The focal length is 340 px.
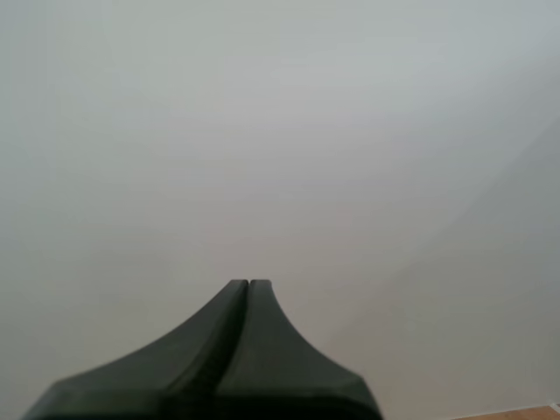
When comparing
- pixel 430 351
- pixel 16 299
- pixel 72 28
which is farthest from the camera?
pixel 430 351

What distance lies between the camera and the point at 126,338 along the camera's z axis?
1.701ft

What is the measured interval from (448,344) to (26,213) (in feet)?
2.205

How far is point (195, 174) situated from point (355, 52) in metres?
0.278

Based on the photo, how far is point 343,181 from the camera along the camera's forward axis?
1.707ft

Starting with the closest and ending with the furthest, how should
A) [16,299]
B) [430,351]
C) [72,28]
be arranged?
[72,28] → [16,299] → [430,351]

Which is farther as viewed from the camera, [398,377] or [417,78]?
[398,377]

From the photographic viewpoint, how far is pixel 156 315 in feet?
1.689

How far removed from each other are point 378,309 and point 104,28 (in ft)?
1.823

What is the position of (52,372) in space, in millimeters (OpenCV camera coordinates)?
(-361, 254, 519)

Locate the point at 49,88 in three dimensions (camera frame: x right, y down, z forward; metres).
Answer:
(-0.304, -0.153, 0.433)

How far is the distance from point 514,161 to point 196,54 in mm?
510

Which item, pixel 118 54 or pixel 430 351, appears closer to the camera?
pixel 118 54

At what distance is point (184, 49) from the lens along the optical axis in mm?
437

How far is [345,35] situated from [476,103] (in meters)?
0.230

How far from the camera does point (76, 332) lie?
511 millimetres

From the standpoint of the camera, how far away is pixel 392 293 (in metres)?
0.546

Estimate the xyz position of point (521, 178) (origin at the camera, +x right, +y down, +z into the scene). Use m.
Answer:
(0.380, -0.048, 0.544)

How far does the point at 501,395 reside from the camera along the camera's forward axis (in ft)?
1.882

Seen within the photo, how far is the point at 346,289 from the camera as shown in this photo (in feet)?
1.774

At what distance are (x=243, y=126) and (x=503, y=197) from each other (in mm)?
428

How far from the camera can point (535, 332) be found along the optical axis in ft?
1.871
